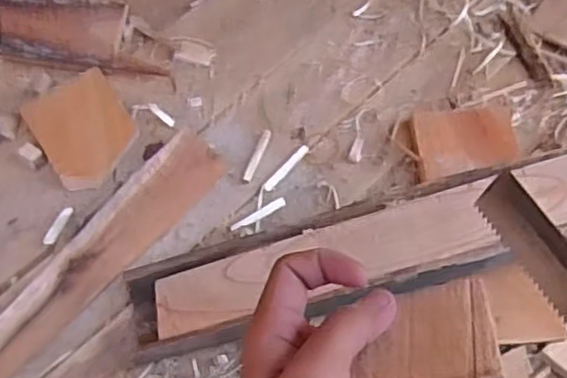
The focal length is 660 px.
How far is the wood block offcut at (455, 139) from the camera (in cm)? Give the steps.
Endpoints: (409, 149), (513, 126)
True size ≈ 10.5 cm
Apparent size = √((513 - 409)² + (149 - 126)²) = 107 px
Depth = focal length × true size / apparent size = 660 × 10.5 / 107 = 64.8 cm
